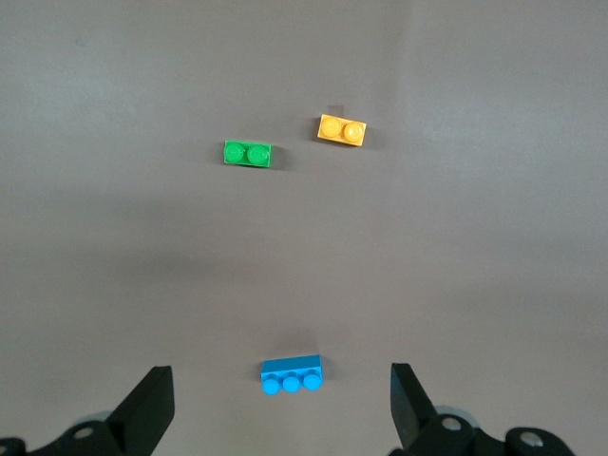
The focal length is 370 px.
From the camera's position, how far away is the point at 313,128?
53.7 centimetres

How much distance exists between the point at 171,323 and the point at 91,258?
0.524ft

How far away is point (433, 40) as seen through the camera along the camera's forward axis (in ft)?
1.686

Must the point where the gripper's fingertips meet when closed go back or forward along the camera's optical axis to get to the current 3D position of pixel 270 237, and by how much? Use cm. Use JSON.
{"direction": "forward", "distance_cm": 40.3}

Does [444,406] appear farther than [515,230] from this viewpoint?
Yes

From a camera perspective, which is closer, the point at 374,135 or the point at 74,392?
the point at 374,135

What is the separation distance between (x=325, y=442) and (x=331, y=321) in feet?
0.743

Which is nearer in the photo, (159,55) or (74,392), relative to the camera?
(159,55)

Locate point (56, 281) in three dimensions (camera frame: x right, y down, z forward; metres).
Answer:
(-0.396, 0.078, 0.578)

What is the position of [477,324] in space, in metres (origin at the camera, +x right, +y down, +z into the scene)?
(0.277, 0.150, 0.596)

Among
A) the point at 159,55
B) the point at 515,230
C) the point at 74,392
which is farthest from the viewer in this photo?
the point at 74,392

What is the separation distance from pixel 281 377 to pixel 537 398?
17.31 inches

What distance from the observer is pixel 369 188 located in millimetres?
554

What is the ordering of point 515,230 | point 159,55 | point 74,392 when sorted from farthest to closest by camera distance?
1. point 74,392
2. point 515,230
3. point 159,55

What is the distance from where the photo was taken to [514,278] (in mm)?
581

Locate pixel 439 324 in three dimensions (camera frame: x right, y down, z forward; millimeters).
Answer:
(215, 150, 595)

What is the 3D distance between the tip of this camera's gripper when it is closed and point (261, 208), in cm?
41.1

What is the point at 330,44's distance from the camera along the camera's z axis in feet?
1.689

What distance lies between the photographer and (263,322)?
59.3 centimetres

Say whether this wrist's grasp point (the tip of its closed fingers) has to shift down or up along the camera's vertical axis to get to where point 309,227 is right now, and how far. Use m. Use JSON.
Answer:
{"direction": "up", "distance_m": 0.069}

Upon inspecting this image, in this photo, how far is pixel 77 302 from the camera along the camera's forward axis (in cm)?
58.5

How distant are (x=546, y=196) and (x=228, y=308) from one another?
20.57 inches

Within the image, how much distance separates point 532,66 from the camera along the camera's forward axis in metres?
0.521

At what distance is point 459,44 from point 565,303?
43.8cm

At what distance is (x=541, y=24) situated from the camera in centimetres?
51.0

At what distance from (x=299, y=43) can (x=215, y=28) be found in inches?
4.71

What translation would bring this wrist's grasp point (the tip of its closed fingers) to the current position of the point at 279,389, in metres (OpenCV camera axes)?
(-0.031, 0.178, 0.398)
